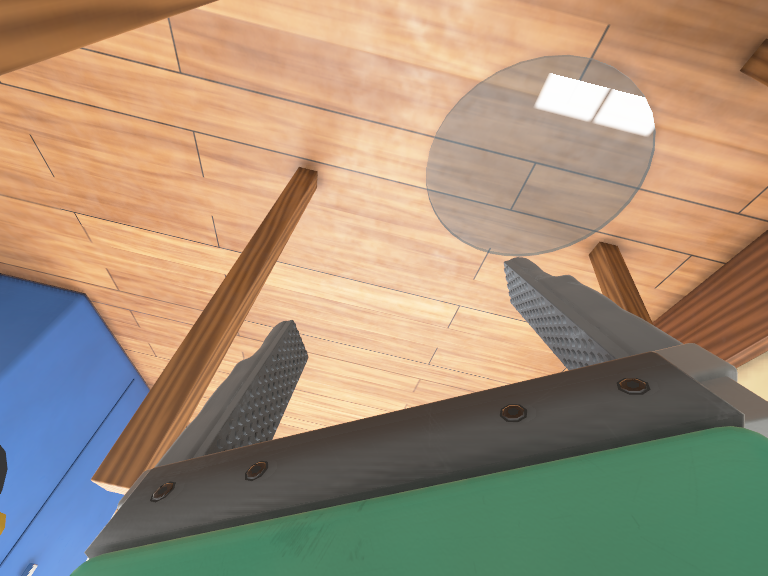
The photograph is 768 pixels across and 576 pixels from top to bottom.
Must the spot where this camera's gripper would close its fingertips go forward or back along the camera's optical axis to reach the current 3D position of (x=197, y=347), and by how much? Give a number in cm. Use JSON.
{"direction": "forward", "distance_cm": 34.8}

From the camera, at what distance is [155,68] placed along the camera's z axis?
2.593 feet

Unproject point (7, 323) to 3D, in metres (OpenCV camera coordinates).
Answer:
(-1.424, 0.134, 1.346)

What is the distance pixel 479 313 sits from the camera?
1.199 meters

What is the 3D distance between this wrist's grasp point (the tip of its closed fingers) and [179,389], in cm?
43.8

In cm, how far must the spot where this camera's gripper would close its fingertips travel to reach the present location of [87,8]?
27.1

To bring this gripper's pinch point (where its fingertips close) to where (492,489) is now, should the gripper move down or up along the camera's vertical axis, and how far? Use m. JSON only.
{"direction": "down", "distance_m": 0.016}

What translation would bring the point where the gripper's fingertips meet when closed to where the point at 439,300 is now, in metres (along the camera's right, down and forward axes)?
(0.176, 0.029, 0.999)

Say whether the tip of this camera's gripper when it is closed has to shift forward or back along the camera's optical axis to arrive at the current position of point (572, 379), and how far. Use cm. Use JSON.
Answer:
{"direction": "back", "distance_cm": 11.8}

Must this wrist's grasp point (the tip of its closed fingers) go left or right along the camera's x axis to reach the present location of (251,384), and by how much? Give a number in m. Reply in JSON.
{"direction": "left", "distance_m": 0.058}

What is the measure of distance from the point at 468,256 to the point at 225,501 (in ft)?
3.321

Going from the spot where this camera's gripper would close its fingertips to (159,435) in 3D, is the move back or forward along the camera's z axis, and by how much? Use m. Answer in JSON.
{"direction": "forward", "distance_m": 0.261}

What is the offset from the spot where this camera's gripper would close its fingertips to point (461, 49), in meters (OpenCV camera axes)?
(0.138, -0.465, 0.490)

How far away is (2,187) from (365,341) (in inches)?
50.84

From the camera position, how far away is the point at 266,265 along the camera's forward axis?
684 mm

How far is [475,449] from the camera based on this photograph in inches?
2.32

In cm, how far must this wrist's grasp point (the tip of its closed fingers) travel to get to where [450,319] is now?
108.7

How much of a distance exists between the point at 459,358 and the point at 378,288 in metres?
0.473

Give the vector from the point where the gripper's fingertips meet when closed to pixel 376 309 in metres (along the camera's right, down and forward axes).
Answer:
(-0.036, 0.064, 1.085)

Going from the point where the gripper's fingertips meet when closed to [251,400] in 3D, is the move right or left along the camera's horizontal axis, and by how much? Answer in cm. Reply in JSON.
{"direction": "left", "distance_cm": 5.7}
